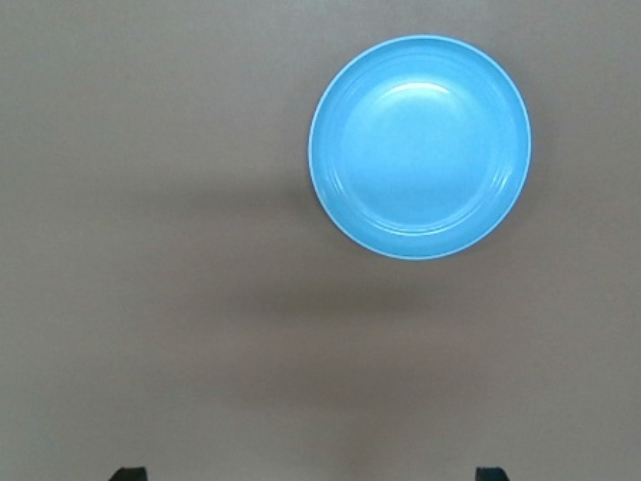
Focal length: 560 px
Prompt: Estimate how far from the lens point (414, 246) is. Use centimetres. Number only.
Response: 52.3

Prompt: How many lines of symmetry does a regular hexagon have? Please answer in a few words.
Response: Six lines of symmetry.

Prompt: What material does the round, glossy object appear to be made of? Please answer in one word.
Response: Plastic

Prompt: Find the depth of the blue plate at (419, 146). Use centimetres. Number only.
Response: 50.9

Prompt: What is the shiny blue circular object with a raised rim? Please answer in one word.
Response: Plate

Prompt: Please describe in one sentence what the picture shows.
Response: The picture shows a round blue plate resting on a plain greyish-brown surface, with two small dark tips visible at the bottom edge.

